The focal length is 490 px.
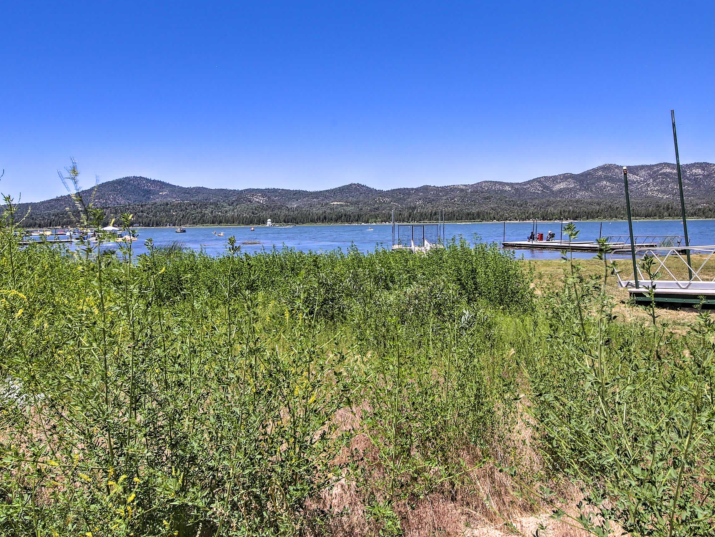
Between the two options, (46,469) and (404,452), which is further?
(404,452)

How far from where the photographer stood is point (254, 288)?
401 inches

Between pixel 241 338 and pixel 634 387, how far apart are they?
2.04m

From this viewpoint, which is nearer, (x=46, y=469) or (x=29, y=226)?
(x=46, y=469)

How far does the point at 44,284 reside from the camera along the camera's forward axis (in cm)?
438

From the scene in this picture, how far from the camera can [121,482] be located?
227 centimetres

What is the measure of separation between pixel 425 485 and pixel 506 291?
760cm

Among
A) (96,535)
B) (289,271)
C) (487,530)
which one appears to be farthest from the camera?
(289,271)

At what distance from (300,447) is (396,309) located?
4710mm

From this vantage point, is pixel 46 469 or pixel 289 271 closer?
pixel 46 469

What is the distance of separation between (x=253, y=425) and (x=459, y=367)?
88.9 inches

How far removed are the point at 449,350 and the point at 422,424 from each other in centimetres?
123

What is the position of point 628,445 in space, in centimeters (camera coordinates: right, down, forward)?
(103, 67, 189)

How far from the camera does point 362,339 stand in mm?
5762

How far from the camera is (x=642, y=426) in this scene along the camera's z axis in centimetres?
190

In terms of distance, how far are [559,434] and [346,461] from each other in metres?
1.78

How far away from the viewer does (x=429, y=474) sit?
3.30m

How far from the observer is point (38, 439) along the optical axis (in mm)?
2846

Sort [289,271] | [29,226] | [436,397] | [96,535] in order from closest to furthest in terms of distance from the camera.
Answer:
[96,535]
[436,397]
[29,226]
[289,271]

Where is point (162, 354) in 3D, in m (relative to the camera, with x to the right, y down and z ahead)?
(-0.98, 0.43, 2.61)

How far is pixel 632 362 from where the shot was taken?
300 cm

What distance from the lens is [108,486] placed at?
7.60 ft

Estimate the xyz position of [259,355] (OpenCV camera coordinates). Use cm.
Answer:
(-55, 48, 288)
